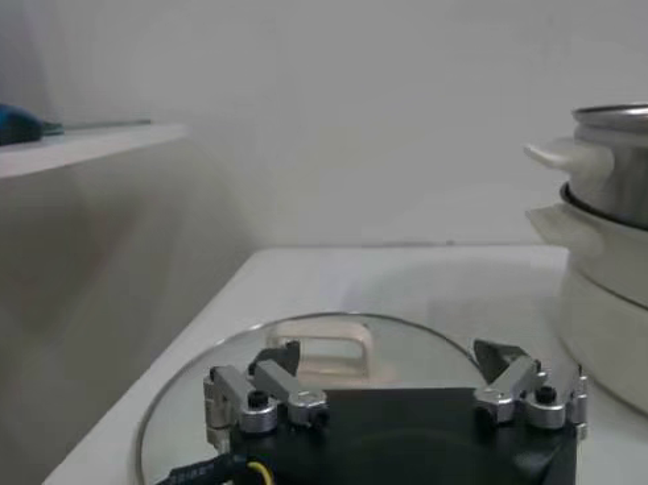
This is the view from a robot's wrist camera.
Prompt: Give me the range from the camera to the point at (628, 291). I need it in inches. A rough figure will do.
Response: The scene depth at the point at (628, 291) is 11 inches.

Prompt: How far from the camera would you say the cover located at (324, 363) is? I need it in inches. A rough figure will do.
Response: Along the camera's viewing axis, the cover located at (324, 363) is 14 inches out.

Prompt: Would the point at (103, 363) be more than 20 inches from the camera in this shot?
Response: yes

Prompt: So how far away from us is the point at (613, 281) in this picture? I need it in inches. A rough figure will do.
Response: In this image, the depth of the point at (613, 281) is roughly 12 inches.

